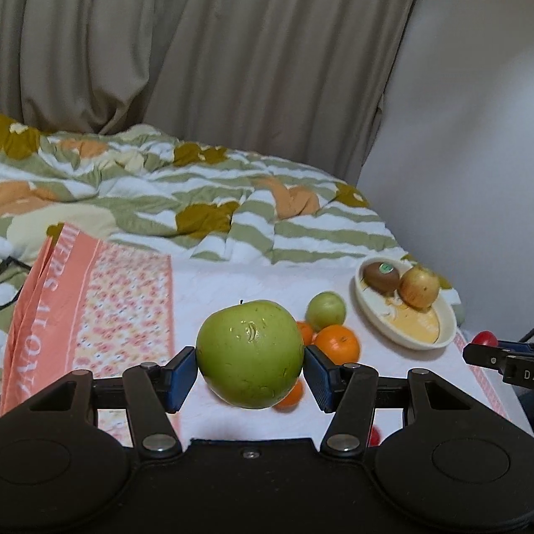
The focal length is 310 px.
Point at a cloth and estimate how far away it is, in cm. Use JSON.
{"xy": [271, 72], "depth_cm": 116.0}
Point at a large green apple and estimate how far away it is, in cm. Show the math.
Position in the image: (250, 353)
Edges: (198, 366), (303, 345)
Size in the image = sqrt((303 - 198)^2 + (366 - 345)^2) = 107 px
Physical size ≈ 4.8 cm
Depth = focal length * physical size / size in the image = 310 * 4.8 / 107 = 13.9 cm
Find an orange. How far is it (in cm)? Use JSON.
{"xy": [335, 340], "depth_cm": 33.9}
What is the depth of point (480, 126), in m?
0.78
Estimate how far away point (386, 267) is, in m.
0.47
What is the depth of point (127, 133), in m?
1.12
